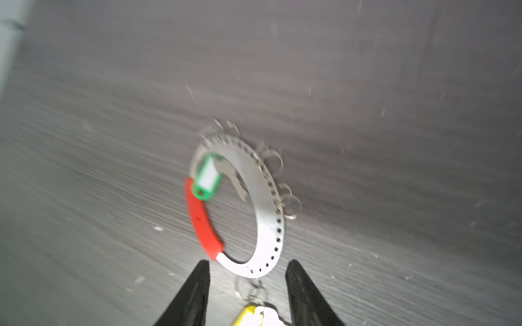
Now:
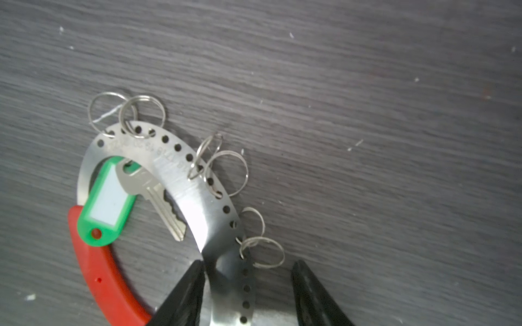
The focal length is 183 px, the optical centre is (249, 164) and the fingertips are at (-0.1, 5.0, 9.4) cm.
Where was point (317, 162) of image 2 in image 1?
[324, 158]
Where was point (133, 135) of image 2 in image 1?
[222, 141]
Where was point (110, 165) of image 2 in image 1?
[210, 156]
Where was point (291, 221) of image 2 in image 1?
[307, 192]
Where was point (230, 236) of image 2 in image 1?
[271, 199]
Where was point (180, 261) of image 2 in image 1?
[242, 212]
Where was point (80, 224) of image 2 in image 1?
[194, 187]
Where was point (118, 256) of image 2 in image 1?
[209, 208]
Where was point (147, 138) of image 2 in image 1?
[230, 143]
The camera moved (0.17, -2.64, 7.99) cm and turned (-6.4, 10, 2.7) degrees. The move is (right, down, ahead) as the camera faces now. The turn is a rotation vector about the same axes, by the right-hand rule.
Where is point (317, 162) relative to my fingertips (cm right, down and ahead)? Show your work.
Same point in image 1: (324, 158)
Lens distortion: small
Corrected for the turn = (324, 158) rotated by (6.4, -10, -2.7) degrees = (289, 136)
Shift in x = 289 - 317 = -28 px
Pixels from centre = 289 - 249 = 40 px
Depth = (focal length * move right - pixels from centre * move ahead) / shift = (183 * 0.17 - 40 * 7.99) / (-28) = (31.11 - 319.6) / (-28) = -288.49 / (-28) = 10.3 cm
Right of the camera = (x - centre x) * depth / focal length = (317 - 249) * 10.3 / 183 = 3.8 cm
Down from the camera = (y - centre y) * depth / focal length = (162 - 164) * 10.3 / 183 = -0.1 cm
Offset = (right, down, depth) - fingertips = (3.8, -0.1, 10.3) - (-0.1, 5.0, 9.4) = (3.9, -5.1, 0.9) cm
Between the fingers? no
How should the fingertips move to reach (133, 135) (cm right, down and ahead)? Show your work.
Same point in image 1: (222, 141)
Lens distortion: small
Corrected for the turn = (222, 141) rotated by (6.4, -10, -2.7) degrees = (186, 121)
Shift in x = 186 - 133 = 53 px
Pixels from centre = 186 - 249 = -63 px
Depth = (focal length * move right - pixels from centre * move ahead) / shift = (183 * 0.17 - (-63) * 7.99) / 53 = (31.11 - (-503.37)) / 53 = 534.48 / 53 = 10.1 cm
Right of the camera = (x - centre x) * depth / focal length = (133 - 249) * 10.1 / 183 = -6.4 cm
Down from the camera = (y - centre y) * depth / focal length = (135 - 164) * 10.1 / 183 = -1.6 cm
Offset = (right, down, depth) - fingertips = (-6.4, -1.6, 10.1) - (-0.1, 5.0, 9.4) = (-6.3, -6.6, 0.7) cm
Between the fingers? no
